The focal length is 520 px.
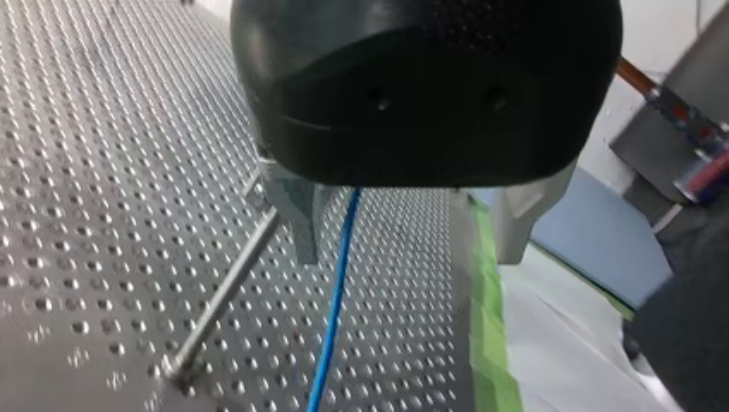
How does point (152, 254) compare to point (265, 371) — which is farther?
point (152, 254)

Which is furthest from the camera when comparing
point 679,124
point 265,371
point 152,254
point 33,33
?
point 679,124

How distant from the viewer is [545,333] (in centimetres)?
60.1

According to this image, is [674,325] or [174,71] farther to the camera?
[674,325]

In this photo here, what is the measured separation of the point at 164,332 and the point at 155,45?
418 mm

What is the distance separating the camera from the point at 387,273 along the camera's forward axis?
1.566 ft

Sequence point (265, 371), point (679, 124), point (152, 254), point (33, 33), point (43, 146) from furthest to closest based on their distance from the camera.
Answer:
point (679, 124) → point (33, 33) → point (43, 146) → point (152, 254) → point (265, 371)

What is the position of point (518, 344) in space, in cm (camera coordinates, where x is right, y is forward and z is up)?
(14.8, 52.4, -12.2)

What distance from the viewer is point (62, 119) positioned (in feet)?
1.24

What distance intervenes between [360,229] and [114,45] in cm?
30.6

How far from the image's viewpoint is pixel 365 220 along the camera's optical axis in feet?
1.78

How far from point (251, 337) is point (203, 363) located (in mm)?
40

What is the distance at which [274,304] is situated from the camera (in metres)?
0.35

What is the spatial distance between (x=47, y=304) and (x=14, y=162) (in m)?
0.12

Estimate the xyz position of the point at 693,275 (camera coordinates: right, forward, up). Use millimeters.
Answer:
(486, 788, -80)

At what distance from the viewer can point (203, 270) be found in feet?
1.10

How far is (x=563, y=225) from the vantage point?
0.99m

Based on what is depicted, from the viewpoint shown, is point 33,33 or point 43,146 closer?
point 43,146

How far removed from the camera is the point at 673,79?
1.25 meters

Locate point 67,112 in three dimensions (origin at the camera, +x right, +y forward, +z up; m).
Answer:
(-0.224, 0.387, 0.081)

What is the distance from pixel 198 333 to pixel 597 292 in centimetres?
76.1

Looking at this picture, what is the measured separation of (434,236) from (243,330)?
1.134ft

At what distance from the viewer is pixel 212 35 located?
732mm
